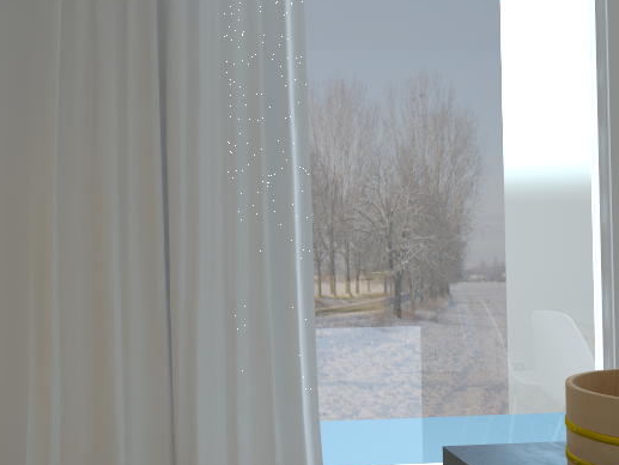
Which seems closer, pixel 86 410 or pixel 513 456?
pixel 513 456

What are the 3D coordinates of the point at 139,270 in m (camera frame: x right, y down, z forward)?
(-0.45, 0.10, 2.76)

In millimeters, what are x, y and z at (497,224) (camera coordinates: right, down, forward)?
(540, -24, 3103)

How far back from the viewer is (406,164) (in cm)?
305

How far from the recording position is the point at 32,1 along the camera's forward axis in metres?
2.77

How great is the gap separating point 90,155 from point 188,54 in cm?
37

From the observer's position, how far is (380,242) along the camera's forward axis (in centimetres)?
304

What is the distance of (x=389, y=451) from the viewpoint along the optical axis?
3.06 metres

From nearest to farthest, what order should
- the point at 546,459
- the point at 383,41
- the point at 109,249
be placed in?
1. the point at 546,459
2. the point at 109,249
3. the point at 383,41

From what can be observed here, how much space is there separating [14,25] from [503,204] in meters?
1.46

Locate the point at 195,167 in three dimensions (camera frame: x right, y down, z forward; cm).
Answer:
(-30, -17, 275)

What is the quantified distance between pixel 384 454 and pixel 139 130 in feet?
3.78

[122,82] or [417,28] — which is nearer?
[122,82]

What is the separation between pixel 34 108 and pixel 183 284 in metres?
0.60

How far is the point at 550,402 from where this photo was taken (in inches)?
124

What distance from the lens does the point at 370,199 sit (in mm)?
3037

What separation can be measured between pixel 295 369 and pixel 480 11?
1.17 metres

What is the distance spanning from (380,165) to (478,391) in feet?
2.31

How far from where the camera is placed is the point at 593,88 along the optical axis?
3.15m

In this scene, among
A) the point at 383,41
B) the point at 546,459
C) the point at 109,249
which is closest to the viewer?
the point at 546,459

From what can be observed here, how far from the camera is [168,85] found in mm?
2752

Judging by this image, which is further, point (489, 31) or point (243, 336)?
point (489, 31)

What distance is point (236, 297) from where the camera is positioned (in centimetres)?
277
